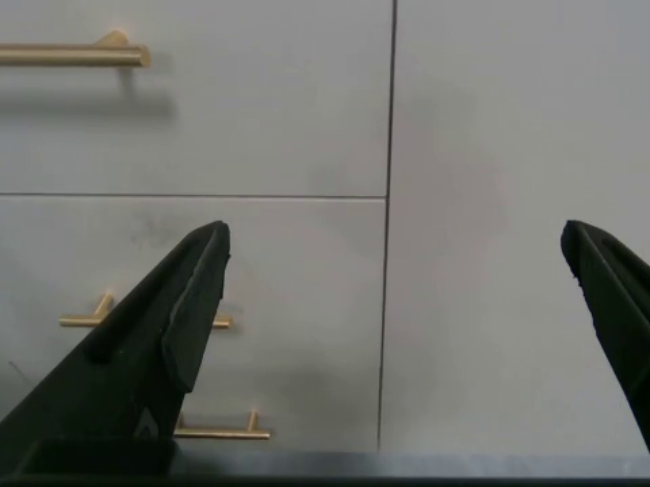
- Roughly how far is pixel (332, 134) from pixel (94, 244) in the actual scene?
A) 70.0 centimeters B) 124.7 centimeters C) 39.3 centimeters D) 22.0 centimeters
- D
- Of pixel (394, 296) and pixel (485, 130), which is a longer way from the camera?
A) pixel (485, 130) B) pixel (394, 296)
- B
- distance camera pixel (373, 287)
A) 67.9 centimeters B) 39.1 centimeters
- B
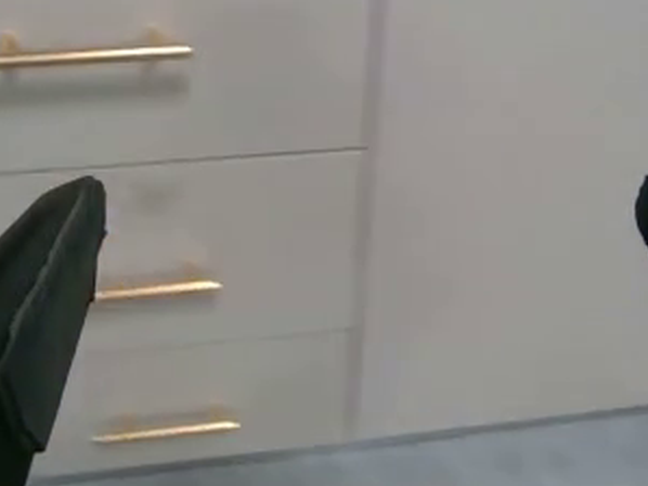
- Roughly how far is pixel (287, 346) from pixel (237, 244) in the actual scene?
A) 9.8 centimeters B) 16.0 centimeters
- B
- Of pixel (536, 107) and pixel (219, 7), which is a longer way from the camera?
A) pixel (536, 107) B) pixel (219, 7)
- A
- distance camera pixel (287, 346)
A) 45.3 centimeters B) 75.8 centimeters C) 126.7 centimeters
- B
